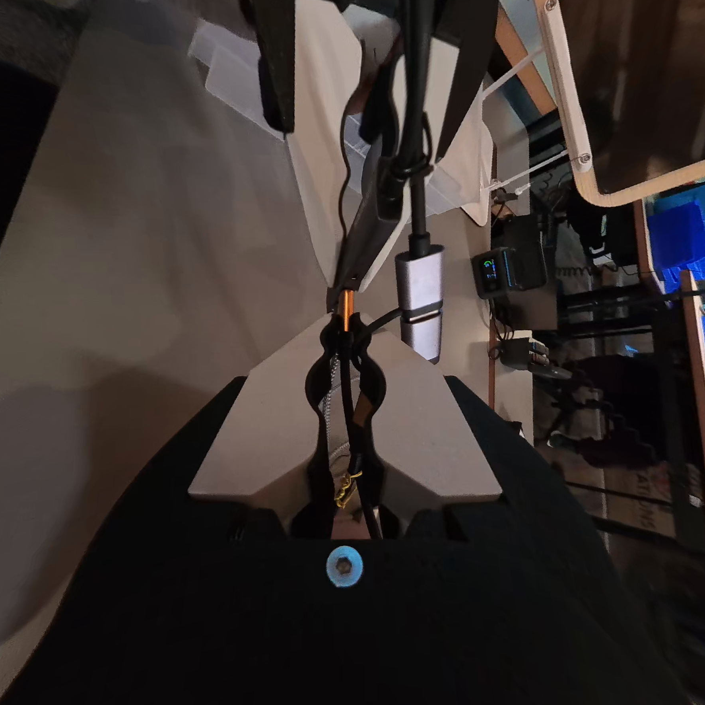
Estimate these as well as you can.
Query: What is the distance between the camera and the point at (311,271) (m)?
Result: About 0.327 m from the camera.
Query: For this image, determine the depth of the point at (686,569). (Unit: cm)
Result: I'd say 272.6 cm.
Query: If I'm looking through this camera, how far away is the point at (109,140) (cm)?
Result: The camera is 22.1 cm from the point at (109,140).
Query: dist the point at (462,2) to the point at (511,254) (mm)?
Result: ~464 mm
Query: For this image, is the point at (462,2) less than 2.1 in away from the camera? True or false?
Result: false
